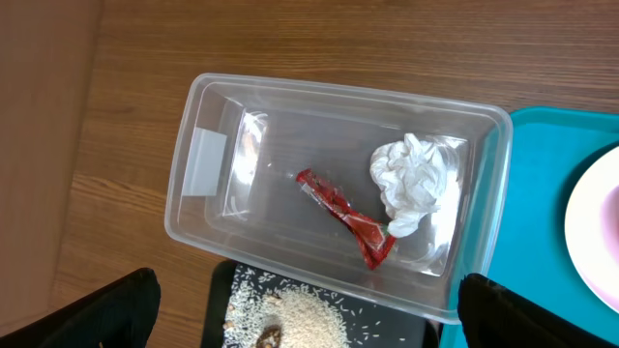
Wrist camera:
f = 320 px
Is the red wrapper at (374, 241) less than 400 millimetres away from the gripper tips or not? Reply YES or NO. YES
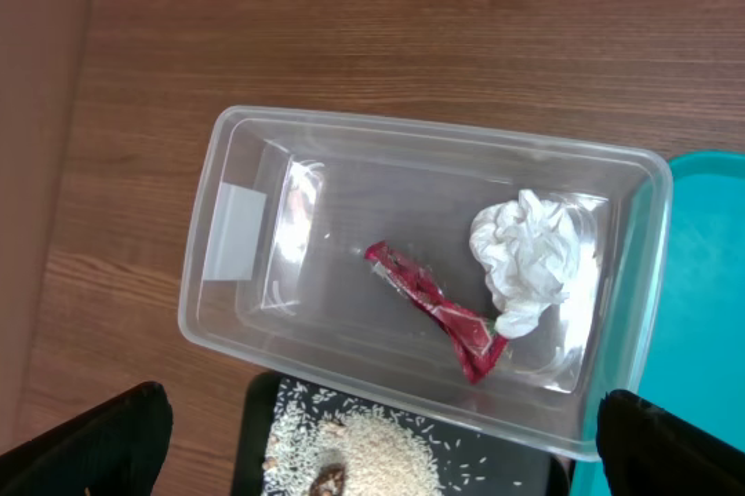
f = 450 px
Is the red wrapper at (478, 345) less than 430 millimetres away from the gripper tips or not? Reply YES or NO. YES
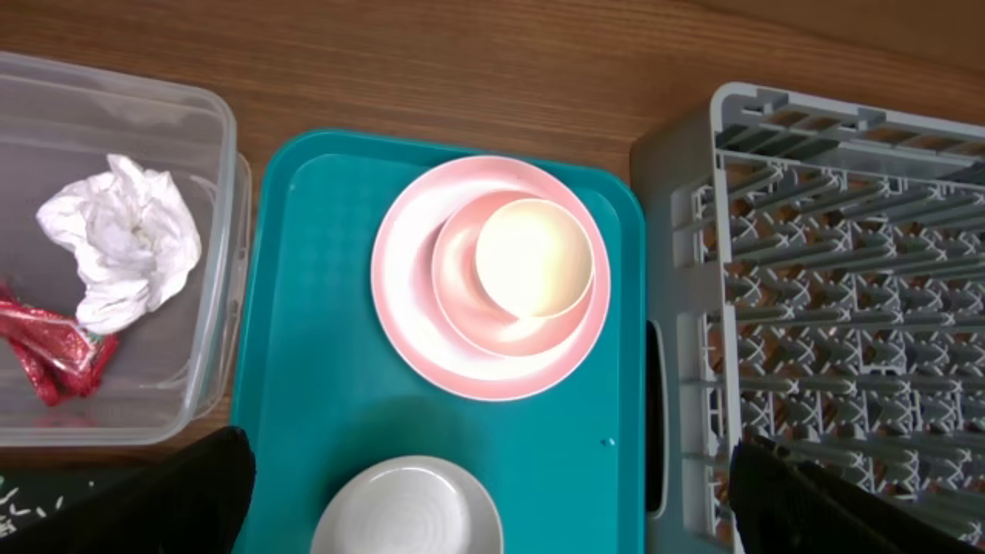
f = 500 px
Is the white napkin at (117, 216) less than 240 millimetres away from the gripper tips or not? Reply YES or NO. NO
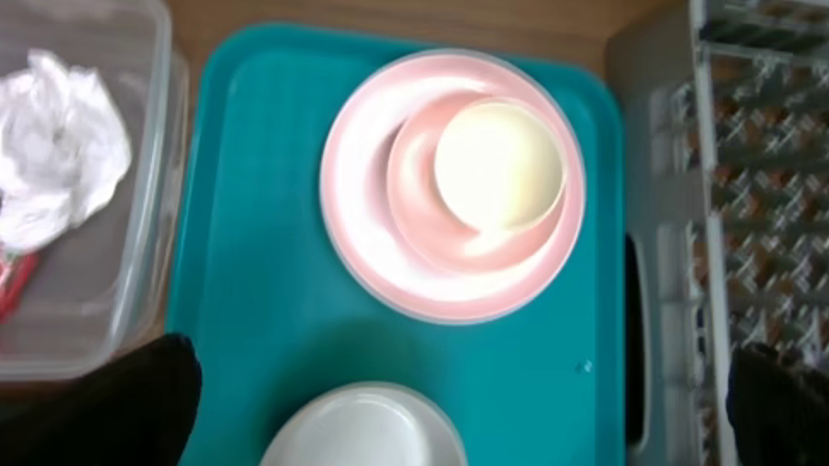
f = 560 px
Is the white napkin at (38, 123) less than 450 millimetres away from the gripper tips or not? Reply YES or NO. YES
